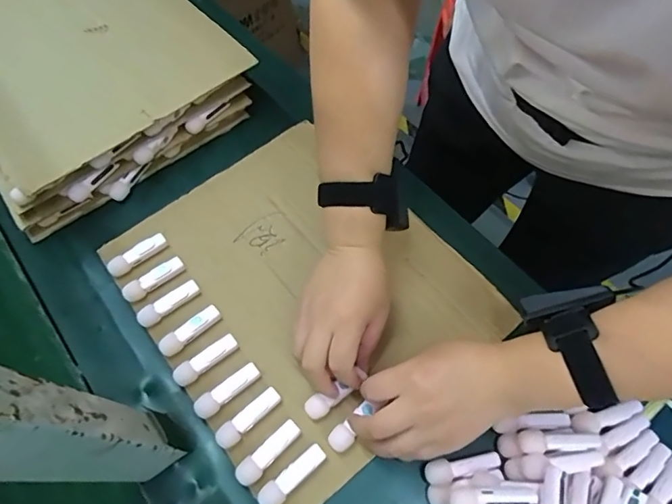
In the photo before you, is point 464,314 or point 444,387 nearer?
point 444,387

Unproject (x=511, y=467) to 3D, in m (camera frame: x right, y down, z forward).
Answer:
(0.146, 0.179, 0.400)

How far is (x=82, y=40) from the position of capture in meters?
0.694

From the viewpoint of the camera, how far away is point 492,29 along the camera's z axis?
39.4 cm

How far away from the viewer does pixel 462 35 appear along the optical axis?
512mm

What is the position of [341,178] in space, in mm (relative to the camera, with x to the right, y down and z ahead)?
(5, -63, 410)

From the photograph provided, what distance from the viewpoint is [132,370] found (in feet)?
1.537

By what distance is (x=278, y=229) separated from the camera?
0.531 m

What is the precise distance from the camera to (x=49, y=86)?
2.216 feet

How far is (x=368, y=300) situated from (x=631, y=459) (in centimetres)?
25.6

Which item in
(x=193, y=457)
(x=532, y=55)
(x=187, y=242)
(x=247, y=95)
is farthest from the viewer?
(x=247, y=95)

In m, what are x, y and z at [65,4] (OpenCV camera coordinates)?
(-0.380, -0.348, 0.677)

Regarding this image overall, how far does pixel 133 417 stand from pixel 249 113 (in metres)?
0.384

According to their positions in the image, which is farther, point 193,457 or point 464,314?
point 464,314

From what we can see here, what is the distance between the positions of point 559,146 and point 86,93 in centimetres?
65.9

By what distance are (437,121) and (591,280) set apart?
0.335m

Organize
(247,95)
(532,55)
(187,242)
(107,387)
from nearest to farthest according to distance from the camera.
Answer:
1. (532,55)
2. (107,387)
3. (187,242)
4. (247,95)

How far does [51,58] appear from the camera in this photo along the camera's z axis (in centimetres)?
67.3

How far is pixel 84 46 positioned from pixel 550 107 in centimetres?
65.2

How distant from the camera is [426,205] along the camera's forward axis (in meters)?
0.532

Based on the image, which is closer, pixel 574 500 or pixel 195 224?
pixel 574 500

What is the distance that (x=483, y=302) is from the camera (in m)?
0.483

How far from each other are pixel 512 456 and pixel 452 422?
0.081 meters
